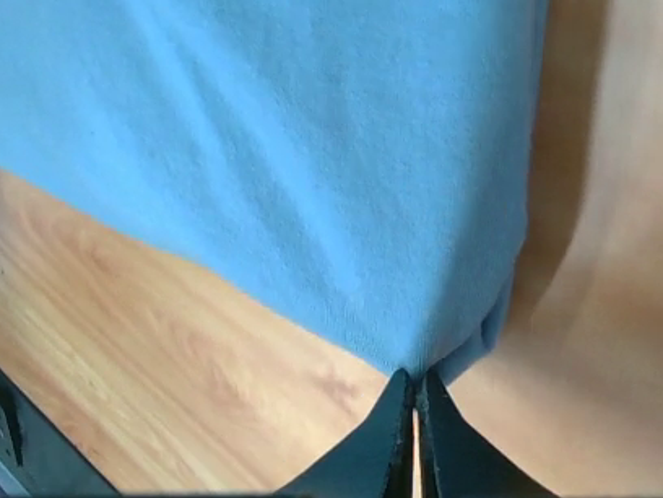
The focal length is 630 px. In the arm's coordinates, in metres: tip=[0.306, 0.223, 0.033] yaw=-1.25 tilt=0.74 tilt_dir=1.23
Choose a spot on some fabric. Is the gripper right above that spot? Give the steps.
Fabric: pixel (290, 101)
Spot straight below the gripper: (463, 354)
Offset right in the image ≈ -0.044 m
Offset up in the image ≈ 0.062 m
Image right, in the arm's axes = (cos(yaw), sin(yaw)) = (cos(-1.25), sin(-1.25)) = (0.315, -0.949)
Image up, in the arm's axes = (-sin(yaw), cos(yaw)) = (0.949, 0.315)
Move = offset right × image right + offset up × image up = -0.044 × (0.315, -0.949) + 0.062 × (0.949, 0.315) = (0.045, 0.061) m
Goal = tip + move = (0.306, 0.223) + (0.045, 0.061) = (0.351, 0.284) m
Length of the move = √(0.045² + 0.061²) = 0.076 m
Lined up (within 0.02 m)? 0.076 ≥ 0.02, so no
